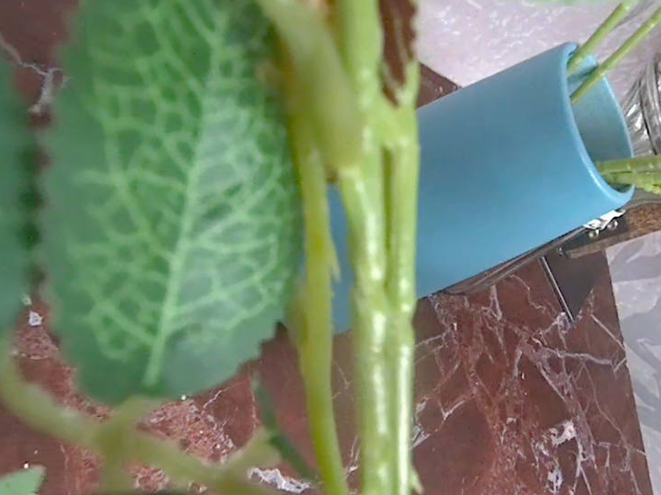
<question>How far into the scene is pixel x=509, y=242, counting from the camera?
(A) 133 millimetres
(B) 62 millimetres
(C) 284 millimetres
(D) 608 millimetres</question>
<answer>(C)</answer>
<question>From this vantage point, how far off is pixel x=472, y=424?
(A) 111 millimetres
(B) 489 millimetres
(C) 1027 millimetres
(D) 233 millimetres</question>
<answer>(B)</answer>
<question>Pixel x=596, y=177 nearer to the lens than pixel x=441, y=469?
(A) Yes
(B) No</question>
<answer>(A)</answer>
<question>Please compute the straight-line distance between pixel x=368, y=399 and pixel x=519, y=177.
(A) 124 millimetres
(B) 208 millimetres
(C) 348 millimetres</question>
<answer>(B)</answer>
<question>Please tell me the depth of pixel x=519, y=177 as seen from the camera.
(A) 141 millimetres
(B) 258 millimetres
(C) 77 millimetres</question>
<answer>(B)</answer>
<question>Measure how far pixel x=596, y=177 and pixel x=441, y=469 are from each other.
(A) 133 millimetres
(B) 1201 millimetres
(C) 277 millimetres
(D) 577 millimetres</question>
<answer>(C)</answer>
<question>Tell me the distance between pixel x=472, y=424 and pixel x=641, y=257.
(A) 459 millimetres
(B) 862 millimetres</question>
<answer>(A)</answer>
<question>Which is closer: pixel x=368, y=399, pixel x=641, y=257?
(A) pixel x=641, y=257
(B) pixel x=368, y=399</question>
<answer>(B)</answer>
